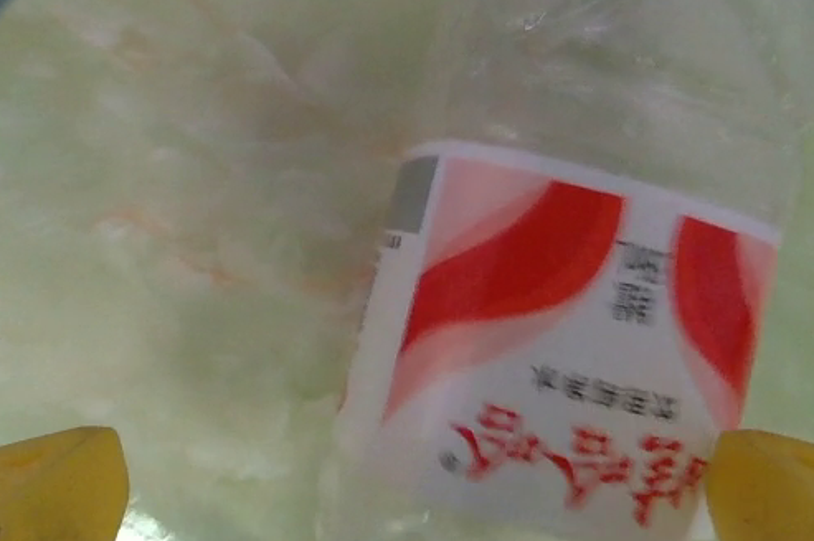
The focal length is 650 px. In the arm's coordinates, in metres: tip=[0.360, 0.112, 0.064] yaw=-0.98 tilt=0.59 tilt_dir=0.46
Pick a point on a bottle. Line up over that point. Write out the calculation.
Bottle: pixel (593, 195)
Where the gripper would land: (415, 421)
Gap right in the image ≈ 0.022 m
Gap up in the image ≈ 0.032 m
Image right, in the arm's axes = (cos(yaw), sin(yaw)) = (cos(-0.98), sin(-0.98)) = (0.557, -0.830)
Image up, in the arm's axes = (-sin(yaw), cos(yaw)) = (0.830, 0.557)
Move = gap right × image right + gap up × image up = 0.022 × (0.557, -0.830) + 0.032 × (0.830, 0.557) = (0.039, 0.000) m
New position = tip + move = (0.360, 0.112) + (0.039, 0.000) = (0.399, 0.112) m
Distance to move = √(0.039² + 0.000²) = 0.039 m
Lined up before the move (within 0.02 m)? 0.039 ≥ 0.02, so no
